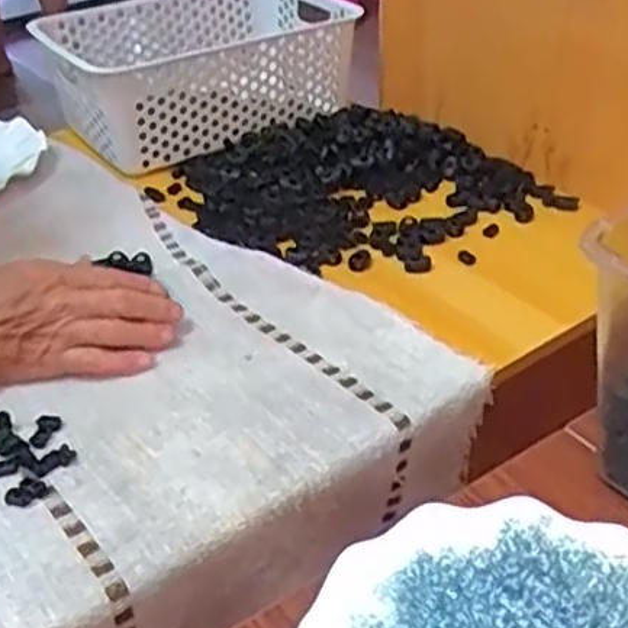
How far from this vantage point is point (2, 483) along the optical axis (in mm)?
511

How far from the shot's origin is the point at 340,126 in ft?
2.72

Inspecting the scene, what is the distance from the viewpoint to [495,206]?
762 mm

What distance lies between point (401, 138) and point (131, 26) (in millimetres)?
310

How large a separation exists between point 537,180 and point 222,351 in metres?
0.37

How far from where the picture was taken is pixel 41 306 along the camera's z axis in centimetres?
57.2

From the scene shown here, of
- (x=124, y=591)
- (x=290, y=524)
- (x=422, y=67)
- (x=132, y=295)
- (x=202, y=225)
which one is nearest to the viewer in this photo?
(x=124, y=591)

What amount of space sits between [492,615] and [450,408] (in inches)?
8.75

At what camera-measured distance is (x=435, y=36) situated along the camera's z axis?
82.6 cm

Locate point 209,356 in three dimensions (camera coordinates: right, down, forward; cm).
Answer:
(-7.4, 3.0, 60.9)

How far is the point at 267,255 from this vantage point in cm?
67.8

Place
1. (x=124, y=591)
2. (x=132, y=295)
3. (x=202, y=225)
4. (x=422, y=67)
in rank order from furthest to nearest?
(x=422, y=67), (x=202, y=225), (x=132, y=295), (x=124, y=591)

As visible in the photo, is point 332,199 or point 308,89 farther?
point 308,89

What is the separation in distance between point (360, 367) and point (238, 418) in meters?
0.09

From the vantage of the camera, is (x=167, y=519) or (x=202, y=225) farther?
(x=202, y=225)

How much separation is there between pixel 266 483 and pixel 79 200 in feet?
1.17

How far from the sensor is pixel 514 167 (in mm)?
813

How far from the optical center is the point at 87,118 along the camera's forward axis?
0.80m

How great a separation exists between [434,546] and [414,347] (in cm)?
22.9

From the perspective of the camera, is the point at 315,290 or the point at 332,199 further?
the point at 332,199

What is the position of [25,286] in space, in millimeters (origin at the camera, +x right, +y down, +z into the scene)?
(-192, -18, 571)

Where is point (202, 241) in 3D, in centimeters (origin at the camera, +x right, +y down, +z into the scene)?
(-9.3, -6.0, 71.5)

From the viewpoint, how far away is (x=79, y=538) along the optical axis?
47.6 cm
